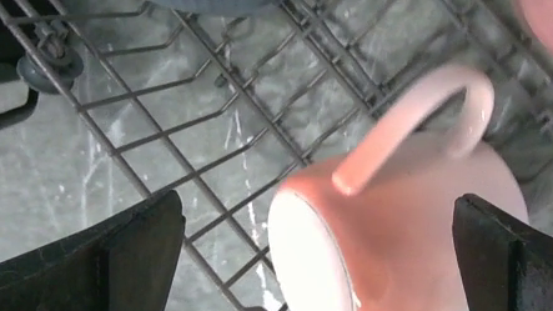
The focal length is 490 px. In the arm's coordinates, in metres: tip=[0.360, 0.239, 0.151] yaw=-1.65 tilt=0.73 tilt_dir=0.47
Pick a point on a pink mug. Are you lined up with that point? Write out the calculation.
Pink mug: pixel (361, 247)
Where the gripper would land if lowered straight down: (372, 162)
Gap right in the image ≈ 0.002 m
Gap up in the image ≈ -0.028 m
Image right, in the arm's axes = (cos(yaw), sin(yaw)) = (cos(-1.65), sin(-1.65)) = (-0.079, -0.997)
Image up, in the arm's axes = (-sin(yaw), cos(yaw)) = (0.997, -0.079)
Move = gap right × image right + gap up × image up = 0.002 × (-0.079, -0.997) + (-0.028) × (0.997, -0.079) = (-0.028, 0.000) m
Goal = tip + move = (0.360, 0.239) + (-0.028, 0.000) = (0.332, 0.239) m
Length of the move = √((-0.028)² + 0.000²) = 0.028 m
Lined up (within 0.02 m)? 0.028 ≥ 0.02, so no
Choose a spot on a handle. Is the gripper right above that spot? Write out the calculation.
Handle: pixel (431, 91)
Where the gripper would land if lowered straight down: (372, 162)
Gap right in the image ≈ 0.017 m
Gap up in the image ≈ 0.025 m
Image right, in the arm's axes = (cos(yaw), sin(yaw)) = (cos(-1.65), sin(-1.65)) = (-0.079, -0.997)
Image up, in the arm's axes = (-sin(yaw), cos(yaw)) = (0.997, -0.079)
Move = gap right × image right + gap up × image up = 0.017 × (-0.079, -0.997) + 0.025 × (0.997, -0.079) = (0.024, -0.019) m
Goal = tip + move = (0.360, 0.239) + (0.024, -0.019) = (0.384, 0.220) m
Length of the move = √(0.024² + (-0.019)²) = 0.031 m
Lined up (within 0.02 m)? 0.031 ≥ 0.02, so no
